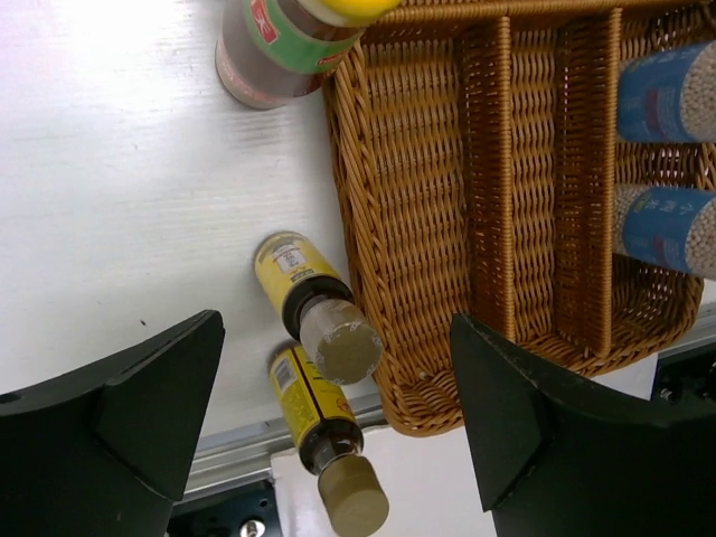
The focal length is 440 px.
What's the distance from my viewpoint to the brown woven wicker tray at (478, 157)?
30.6 centimetres
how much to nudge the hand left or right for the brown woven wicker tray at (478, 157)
Right by 9.4 centimetres
